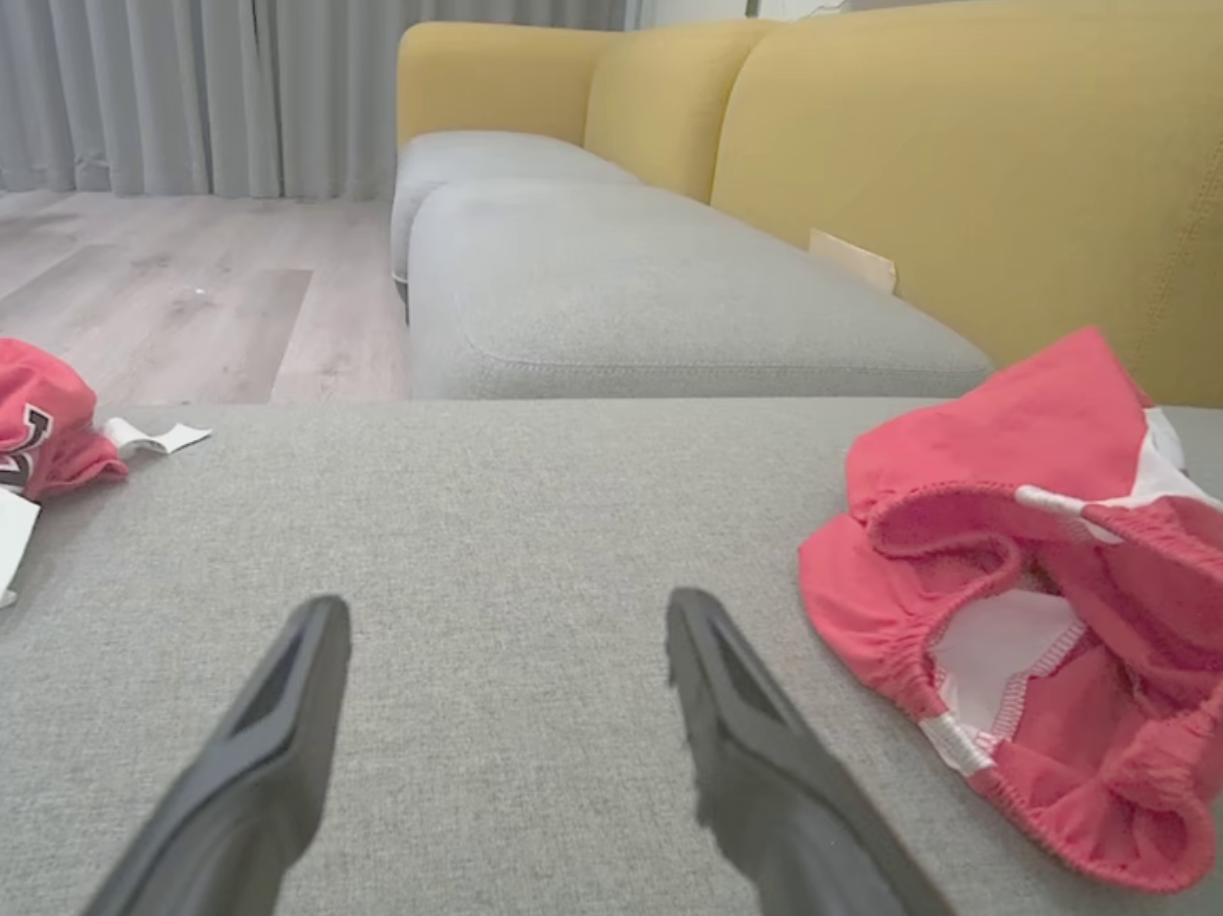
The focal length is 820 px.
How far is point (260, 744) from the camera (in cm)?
8.0
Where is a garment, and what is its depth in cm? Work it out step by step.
Location: (1074, 643)
Opposite edges: (929, 741), (1218, 500)
Span in the image = sqrt((1218 - 929)^2 + (741 - 500)^2) = 376 px
Physical span: about 11.6 cm
Distance from the camera = focal length * physical span / span in the image = 820 * 11.6 / 376 = 25.3 cm
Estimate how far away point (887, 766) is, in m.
0.255
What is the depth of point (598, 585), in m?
0.322
